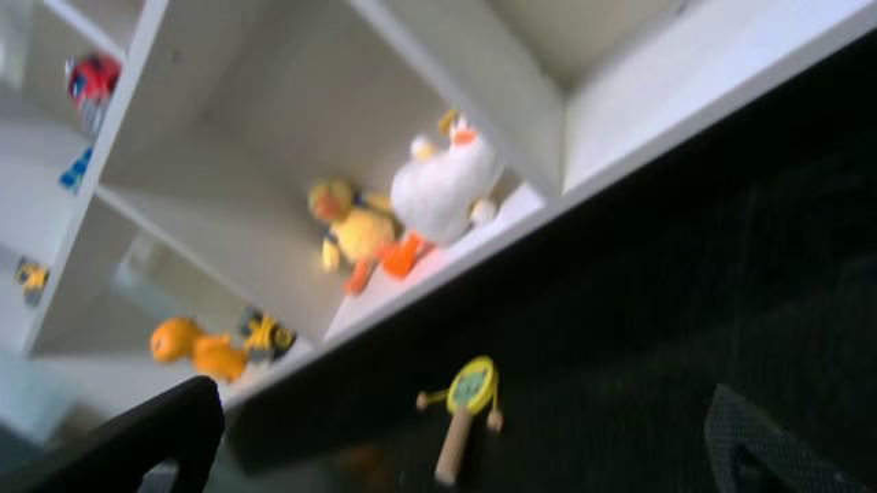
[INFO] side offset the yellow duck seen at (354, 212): left by 10 cm
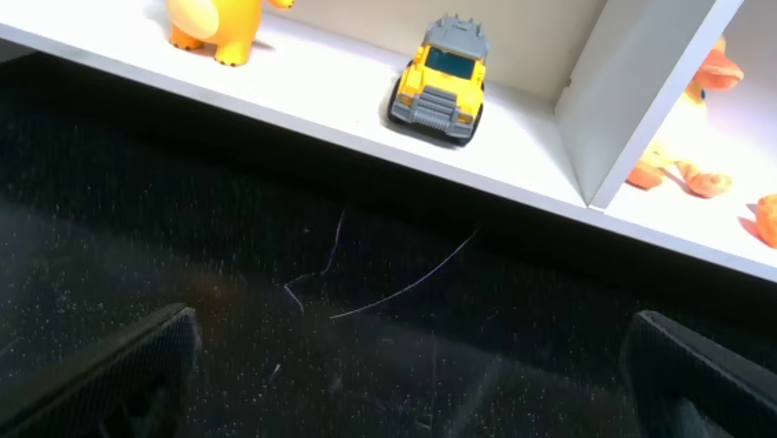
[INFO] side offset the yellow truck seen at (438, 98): right by 2 cm
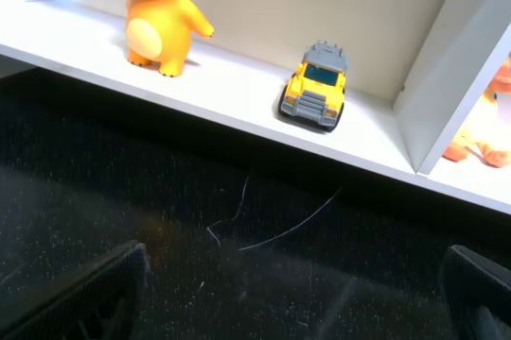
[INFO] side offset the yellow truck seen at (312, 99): right by 2 cm
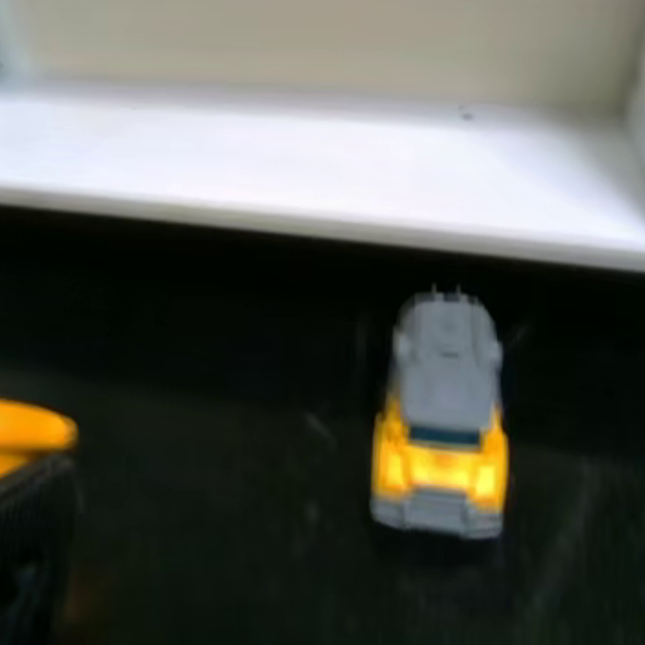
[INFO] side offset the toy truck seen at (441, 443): right by 4 cm
